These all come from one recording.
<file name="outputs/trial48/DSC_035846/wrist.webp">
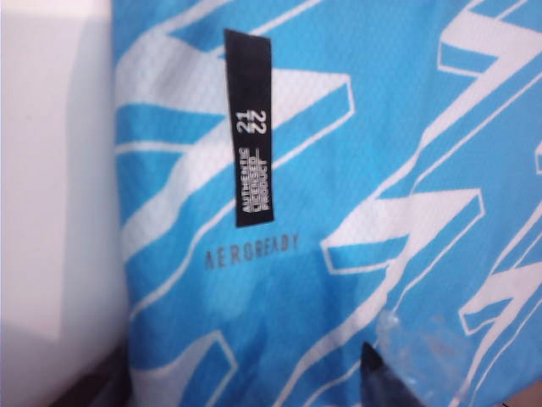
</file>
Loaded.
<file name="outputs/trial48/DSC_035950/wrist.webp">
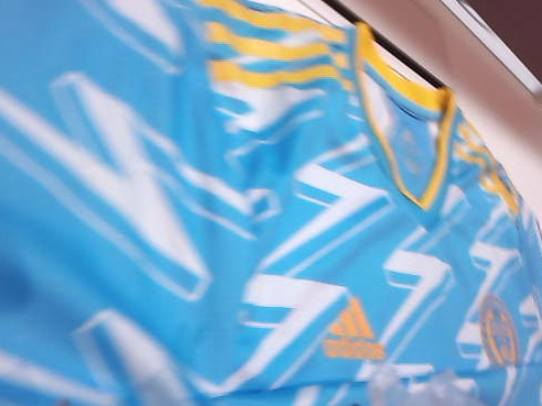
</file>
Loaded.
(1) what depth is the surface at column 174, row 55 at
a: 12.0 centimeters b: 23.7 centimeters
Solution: b: 23.7 centimeters
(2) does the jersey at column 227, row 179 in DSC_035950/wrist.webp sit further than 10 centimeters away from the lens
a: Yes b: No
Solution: a: Yes
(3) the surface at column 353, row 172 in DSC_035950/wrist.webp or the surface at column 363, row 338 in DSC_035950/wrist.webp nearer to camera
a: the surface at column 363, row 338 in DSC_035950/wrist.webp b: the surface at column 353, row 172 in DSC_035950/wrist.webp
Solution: a: the surface at column 363, row 338 in DSC_035950/wrist.webp
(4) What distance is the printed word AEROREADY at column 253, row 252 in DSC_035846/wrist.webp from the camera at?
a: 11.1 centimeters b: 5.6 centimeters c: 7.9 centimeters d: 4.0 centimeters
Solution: a: 11.1 centimeters
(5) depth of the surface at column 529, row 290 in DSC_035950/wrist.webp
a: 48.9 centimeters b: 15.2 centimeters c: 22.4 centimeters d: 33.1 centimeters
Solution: a: 48.9 centimeters
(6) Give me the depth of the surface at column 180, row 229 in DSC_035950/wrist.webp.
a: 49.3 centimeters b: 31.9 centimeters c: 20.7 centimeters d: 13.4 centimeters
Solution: c: 20.7 centimeters
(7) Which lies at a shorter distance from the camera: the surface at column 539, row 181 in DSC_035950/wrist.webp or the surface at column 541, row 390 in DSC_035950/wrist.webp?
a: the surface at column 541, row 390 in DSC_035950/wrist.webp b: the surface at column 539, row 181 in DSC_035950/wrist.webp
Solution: a: the surface at column 541, row 390 in DSC_035950/wrist.webp
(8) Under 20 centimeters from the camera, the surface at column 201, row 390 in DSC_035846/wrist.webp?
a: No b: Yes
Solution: b: Yes
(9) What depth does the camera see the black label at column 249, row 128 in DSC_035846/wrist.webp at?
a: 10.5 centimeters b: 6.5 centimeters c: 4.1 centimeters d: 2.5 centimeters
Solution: a: 10.5 centimeters
